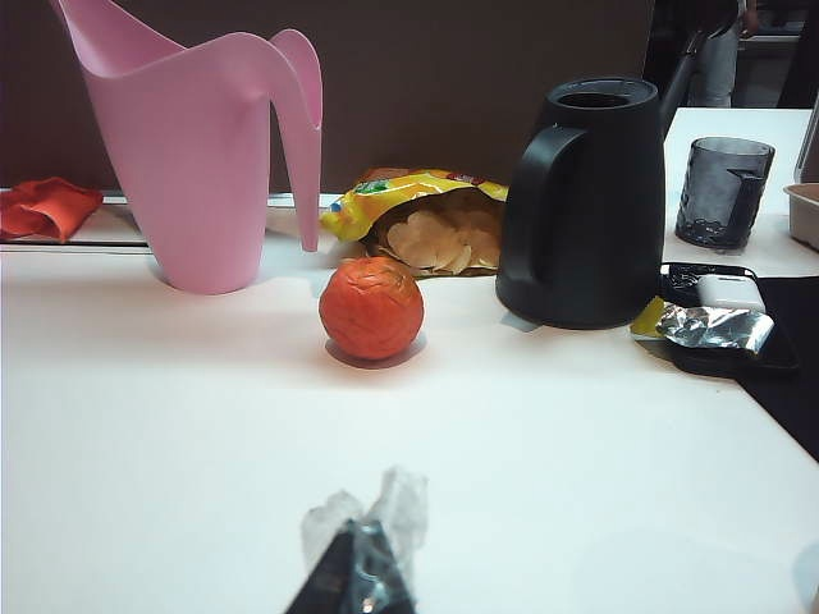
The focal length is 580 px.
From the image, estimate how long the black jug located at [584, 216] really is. 0.198 metres
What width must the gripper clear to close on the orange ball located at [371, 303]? 0.072 metres
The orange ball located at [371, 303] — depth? 0.384 metres
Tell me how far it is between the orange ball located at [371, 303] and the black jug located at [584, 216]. 0.166 metres
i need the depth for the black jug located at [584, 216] 0.419 metres
